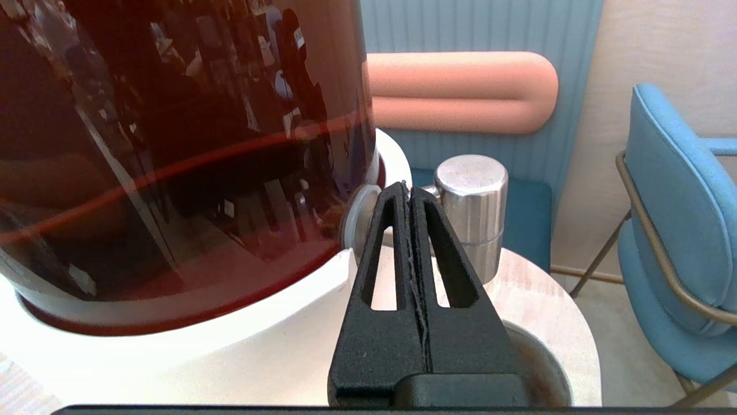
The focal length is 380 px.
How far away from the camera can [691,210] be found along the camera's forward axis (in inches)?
21.87

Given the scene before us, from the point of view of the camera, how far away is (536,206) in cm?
102.8

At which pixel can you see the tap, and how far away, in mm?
[472,212], 119 mm

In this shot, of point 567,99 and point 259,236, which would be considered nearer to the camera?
point 259,236

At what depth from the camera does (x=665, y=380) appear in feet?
3.470

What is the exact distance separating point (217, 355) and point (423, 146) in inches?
45.41

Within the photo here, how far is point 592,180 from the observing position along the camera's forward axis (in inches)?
44.34

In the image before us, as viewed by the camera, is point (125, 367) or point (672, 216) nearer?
point (125, 367)

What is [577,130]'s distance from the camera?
104.8 cm

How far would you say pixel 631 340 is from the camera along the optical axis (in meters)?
1.159

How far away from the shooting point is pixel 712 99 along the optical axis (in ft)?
2.961

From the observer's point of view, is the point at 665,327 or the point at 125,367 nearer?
the point at 125,367

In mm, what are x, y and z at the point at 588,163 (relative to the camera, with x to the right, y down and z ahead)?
(647, -145, 1099)

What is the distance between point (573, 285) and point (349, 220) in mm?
1425

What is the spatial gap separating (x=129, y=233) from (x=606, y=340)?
4.577 feet

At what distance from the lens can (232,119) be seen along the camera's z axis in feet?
0.341

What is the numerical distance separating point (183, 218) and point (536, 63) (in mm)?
1028

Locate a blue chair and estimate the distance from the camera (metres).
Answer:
[679,230], 0.604 metres

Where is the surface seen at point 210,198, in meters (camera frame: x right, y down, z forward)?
(-0.047, -0.004, 0.110)
